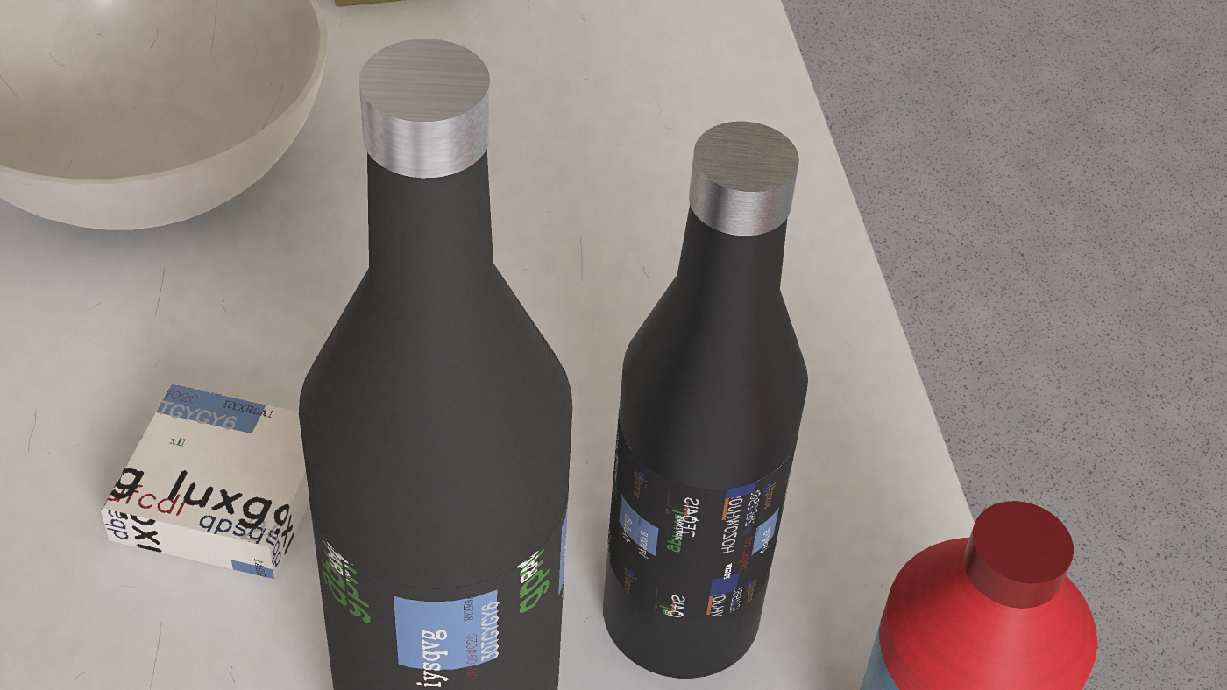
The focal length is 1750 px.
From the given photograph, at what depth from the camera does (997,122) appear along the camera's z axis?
2.326 m

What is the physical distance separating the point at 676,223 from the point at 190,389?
23.8 cm

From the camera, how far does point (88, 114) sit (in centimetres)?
83.3

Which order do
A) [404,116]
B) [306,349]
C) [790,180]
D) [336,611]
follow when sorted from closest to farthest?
[404,116] → [790,180] → [336,611] → [306,349]

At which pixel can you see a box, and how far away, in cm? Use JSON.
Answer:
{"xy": [213, 482], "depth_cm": 67.1}

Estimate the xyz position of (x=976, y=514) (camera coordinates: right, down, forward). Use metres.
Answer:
(0.391, 0.182, 1.883)

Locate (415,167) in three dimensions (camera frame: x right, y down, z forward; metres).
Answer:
(-0.046, -0.041, 0.403)

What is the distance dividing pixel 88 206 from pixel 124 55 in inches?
5.88

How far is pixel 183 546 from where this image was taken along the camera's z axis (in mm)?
665

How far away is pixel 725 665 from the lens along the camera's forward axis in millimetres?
648

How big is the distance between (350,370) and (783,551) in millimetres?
279

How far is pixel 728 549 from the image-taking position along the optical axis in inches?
23.18

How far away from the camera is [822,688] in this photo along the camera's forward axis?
2.124 ft

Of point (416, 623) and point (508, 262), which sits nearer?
point (416, 623)

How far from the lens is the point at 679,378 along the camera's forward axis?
1.767 ft

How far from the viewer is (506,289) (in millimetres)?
459

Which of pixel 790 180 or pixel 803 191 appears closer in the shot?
pixel 790 180

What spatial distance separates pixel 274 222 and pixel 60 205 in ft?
0.340
